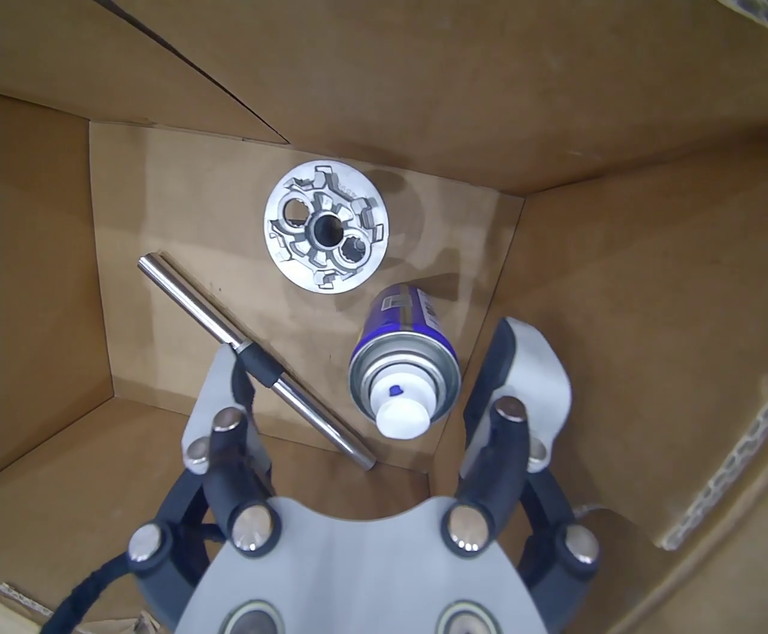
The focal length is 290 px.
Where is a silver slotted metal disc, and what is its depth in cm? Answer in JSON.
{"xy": [326, 223], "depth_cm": 14.0}
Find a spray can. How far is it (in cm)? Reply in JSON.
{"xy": [404, 364], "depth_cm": 10.6}
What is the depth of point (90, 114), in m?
0.16
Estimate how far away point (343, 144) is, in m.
0.15
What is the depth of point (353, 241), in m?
0.14
